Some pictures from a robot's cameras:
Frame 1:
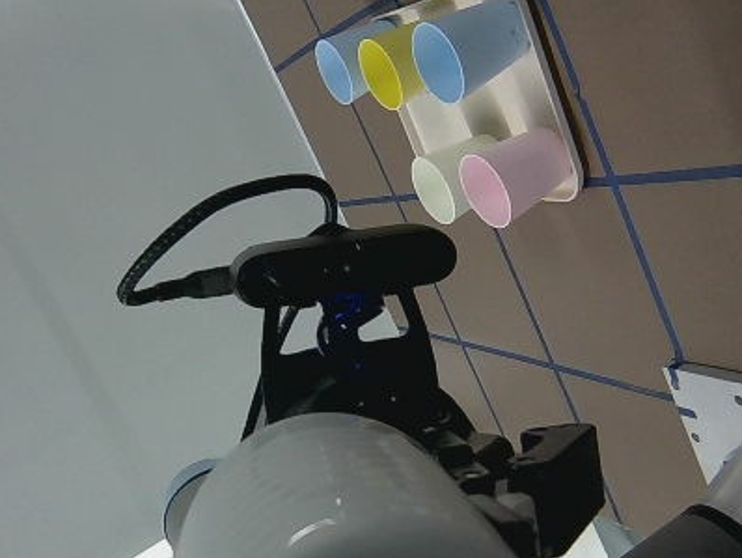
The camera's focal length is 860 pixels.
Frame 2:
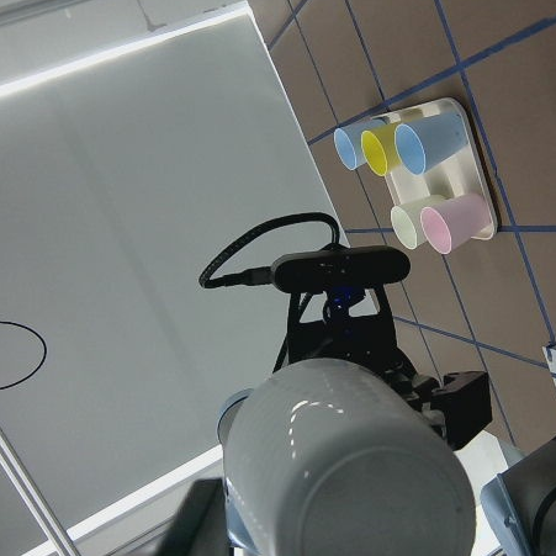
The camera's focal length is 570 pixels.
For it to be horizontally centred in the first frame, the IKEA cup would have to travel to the left.
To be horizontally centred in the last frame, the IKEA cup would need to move left.
